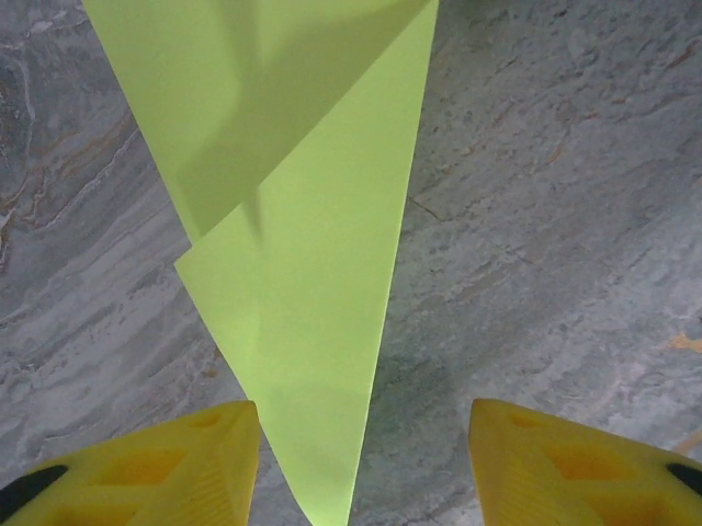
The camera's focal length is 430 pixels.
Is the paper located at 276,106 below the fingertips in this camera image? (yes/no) No.
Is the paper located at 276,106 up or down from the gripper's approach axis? Up.
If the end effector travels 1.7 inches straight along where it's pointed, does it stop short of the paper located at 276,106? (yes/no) Yes.
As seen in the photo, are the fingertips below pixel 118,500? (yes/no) No.
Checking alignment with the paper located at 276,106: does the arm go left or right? left
